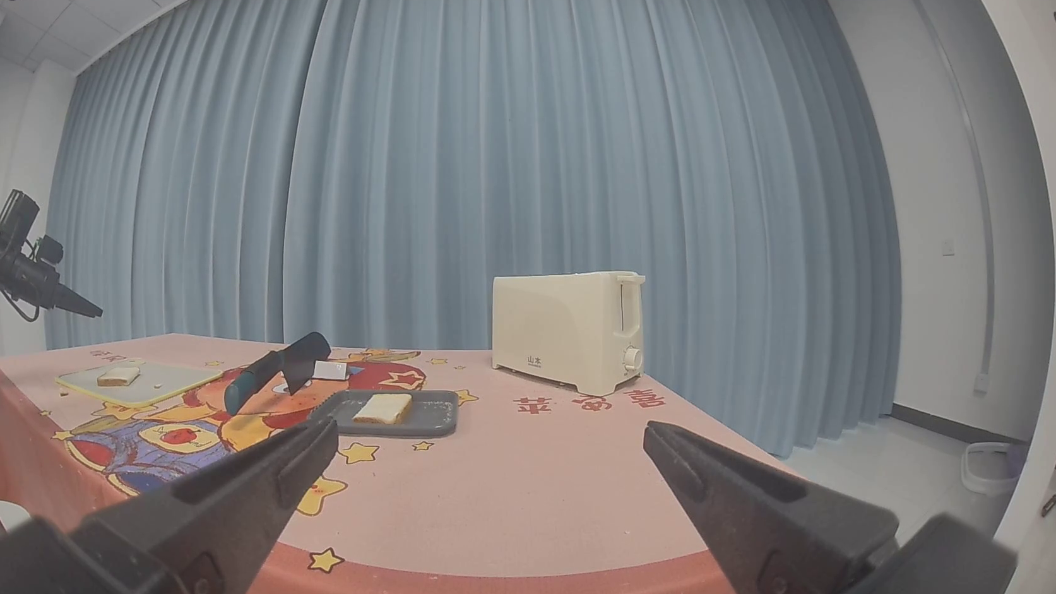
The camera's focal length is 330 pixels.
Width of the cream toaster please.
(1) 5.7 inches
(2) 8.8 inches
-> 1
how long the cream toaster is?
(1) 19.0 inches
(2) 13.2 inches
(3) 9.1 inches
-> 3
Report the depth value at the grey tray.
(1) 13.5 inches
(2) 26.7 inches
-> 1
